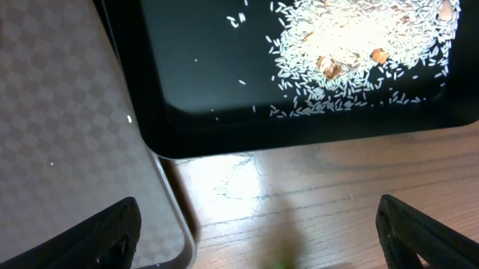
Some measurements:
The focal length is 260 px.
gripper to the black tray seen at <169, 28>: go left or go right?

Left

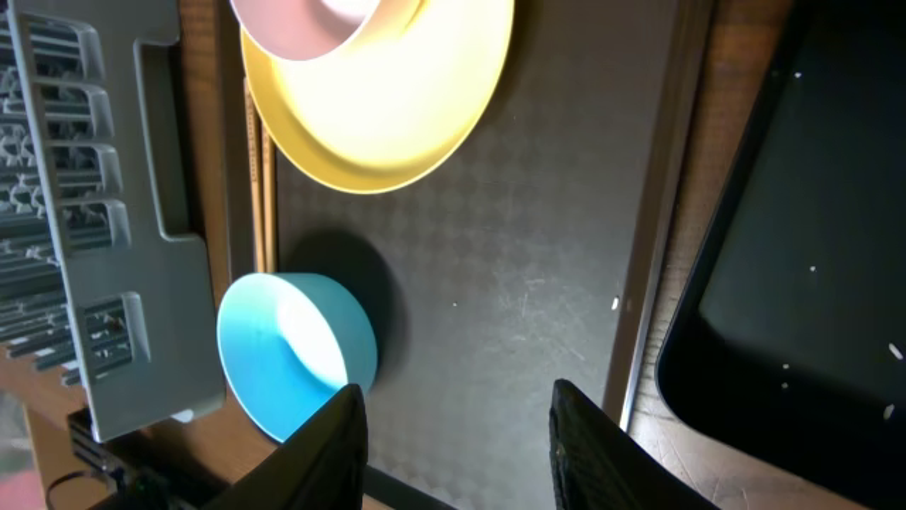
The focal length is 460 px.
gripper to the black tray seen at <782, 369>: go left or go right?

Right

